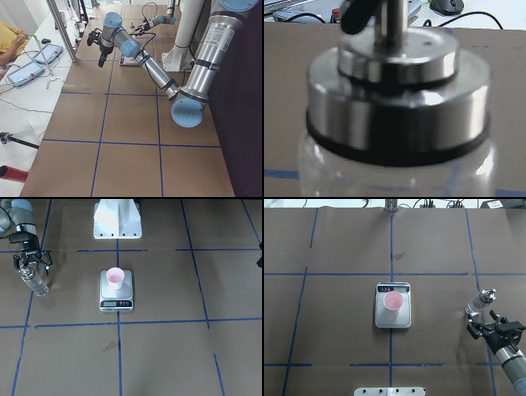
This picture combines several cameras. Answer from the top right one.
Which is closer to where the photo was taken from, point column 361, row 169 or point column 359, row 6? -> point column 359, row 6
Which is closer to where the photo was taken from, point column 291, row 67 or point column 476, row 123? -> point column 476, row 123
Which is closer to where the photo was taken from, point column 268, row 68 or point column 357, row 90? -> point column 357, row 90
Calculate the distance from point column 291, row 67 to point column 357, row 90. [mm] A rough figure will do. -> 406
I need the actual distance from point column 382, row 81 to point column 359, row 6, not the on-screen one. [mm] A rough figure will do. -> 27
